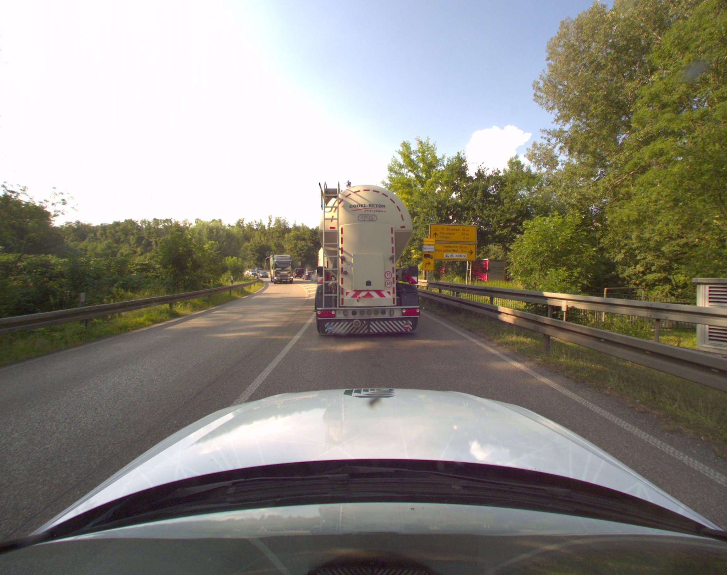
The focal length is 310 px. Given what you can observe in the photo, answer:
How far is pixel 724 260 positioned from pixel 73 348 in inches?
640

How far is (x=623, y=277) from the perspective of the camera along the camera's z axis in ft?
71.0

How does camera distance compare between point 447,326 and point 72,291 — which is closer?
point 447,326

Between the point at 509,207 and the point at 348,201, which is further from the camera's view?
the point at 509,207

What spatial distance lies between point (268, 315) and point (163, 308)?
13.2 ft

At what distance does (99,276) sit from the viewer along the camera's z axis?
1790 centimetres

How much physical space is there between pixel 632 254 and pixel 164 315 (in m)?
28.7

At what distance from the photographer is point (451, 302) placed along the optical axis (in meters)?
10.6

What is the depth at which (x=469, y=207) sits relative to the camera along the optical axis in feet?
81.5

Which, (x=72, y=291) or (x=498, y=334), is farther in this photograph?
(x=72, y=291)

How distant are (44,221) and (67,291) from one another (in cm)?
390

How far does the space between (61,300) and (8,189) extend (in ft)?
23.8

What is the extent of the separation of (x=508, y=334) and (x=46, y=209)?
24433 mm

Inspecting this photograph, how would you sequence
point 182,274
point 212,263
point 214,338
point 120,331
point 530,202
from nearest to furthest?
point 214,338 → point 120,331 → point 182,274 → point 212,263 → point 530,202

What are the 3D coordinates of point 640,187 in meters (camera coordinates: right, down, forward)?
(16.48, -5.87, 17.89)

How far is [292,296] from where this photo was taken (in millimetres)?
20030

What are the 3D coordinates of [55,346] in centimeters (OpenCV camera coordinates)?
(-671, 124, 681)

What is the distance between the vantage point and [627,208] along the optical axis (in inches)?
734

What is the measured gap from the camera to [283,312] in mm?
12249

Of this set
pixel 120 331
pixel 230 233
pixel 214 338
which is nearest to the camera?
pixel 214 338

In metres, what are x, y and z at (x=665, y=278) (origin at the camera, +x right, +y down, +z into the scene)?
(19.81, -0.64, 20.01)

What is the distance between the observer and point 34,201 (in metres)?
17.2

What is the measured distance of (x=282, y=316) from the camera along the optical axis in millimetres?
11047
